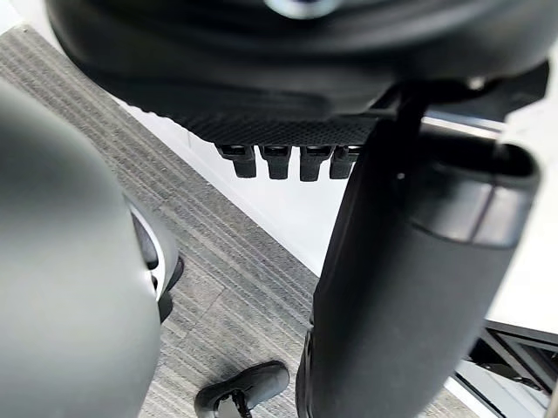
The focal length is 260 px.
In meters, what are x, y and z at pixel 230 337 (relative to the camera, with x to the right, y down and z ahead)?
(-0.128, 0.247, 0.548)

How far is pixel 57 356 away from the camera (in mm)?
113

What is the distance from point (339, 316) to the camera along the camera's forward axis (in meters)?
0.051

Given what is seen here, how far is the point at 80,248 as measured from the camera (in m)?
0.142

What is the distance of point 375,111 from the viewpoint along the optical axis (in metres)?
0.051

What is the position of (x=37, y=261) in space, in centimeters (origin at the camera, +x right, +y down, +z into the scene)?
(-11.8, 1.9, 11.9)

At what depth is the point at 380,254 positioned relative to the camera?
44 millimetres

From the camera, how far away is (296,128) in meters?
0.068

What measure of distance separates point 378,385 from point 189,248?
545mm

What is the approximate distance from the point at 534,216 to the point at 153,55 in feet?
0.660

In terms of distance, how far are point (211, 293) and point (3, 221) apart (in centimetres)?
46.0

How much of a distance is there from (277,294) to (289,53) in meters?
0.576

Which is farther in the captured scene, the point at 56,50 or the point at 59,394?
the point at 56,50

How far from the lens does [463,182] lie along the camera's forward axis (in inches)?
1.49

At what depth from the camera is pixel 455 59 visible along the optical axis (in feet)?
0.148

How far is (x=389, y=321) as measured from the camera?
0.047 metres

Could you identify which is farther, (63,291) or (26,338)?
(63,291)

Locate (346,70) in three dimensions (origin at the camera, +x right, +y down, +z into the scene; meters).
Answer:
(0.009, -0.026, 0.045)

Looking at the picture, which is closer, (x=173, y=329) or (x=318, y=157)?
(x=318, y=157)

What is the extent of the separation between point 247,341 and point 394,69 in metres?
0.597

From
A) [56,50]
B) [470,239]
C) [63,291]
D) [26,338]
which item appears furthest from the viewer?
[56,50]

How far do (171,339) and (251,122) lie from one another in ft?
1.873

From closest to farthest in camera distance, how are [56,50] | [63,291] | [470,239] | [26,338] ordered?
[470,239] → [26,338] → [63,291] → [56,50]
